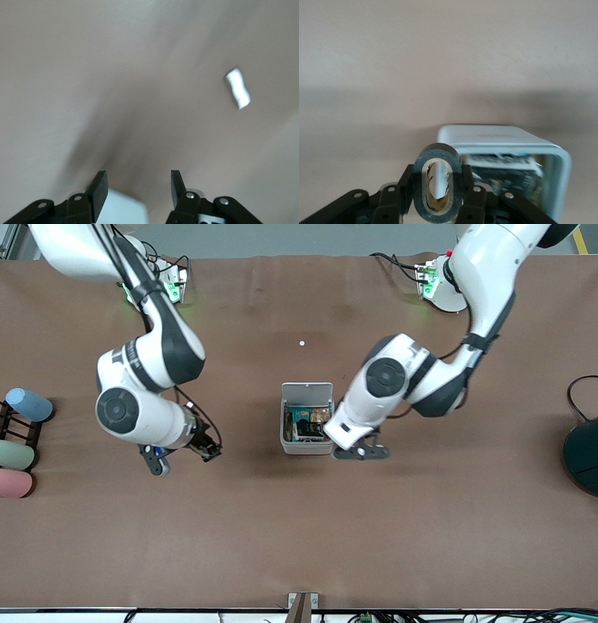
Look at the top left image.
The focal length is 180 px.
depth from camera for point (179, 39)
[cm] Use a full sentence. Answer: Relative to the camera, point (179, 39) sits at a depth of 29.7 cm.
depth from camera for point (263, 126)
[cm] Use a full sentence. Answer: Relative to the camera, point (263, 126) sits at a depth of 37.6 cm.
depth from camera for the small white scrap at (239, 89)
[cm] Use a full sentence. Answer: Relative to the camera, the small white scrap at (239, 89) sits at a depth of 32.7 cm.
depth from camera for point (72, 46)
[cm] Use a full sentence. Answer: Relative to the camera, point (72, 46) sits at a depth of 28.1 cm.
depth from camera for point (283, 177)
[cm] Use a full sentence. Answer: Relative to the camera, point (283, 177) sits at a depth of 43.2 cm.
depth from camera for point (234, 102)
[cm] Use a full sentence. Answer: Relative to the camera, point (234, 102) sits at a depth of 34.8 cm.
